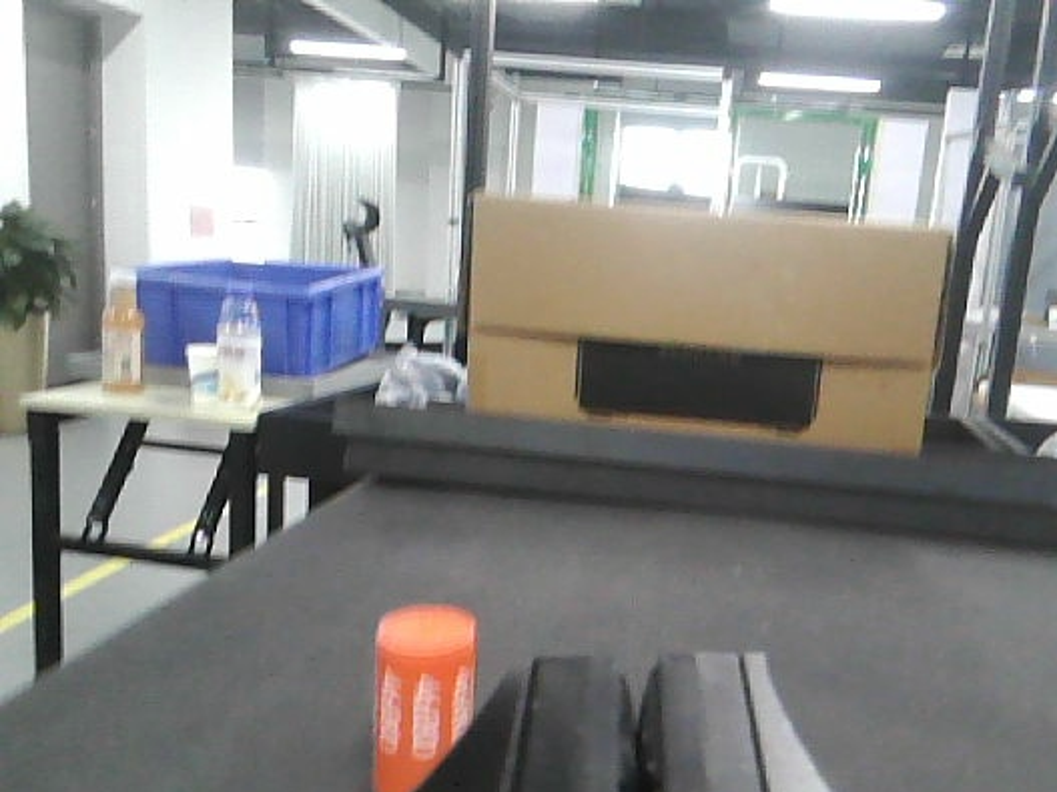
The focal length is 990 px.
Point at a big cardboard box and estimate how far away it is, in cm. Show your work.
Position in the image: (630, 315)
Opposite edges: (470, 298), (934, 342)
Span in the image = sqrt((934 - 470)^2 + (342 - 298)^2) = 466 px
Physical span: about 45.6 cm
Depth = focal length * physical span / span in the image = 990 * 45.6 / 466 = 96.9 cm
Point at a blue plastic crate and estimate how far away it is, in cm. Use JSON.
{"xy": [317, 309], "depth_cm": 170.4}
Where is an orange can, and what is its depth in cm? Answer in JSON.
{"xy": [426, 666], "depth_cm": 44.9}
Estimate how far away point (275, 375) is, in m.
1.68
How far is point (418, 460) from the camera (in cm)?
102.0
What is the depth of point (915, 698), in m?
0.62
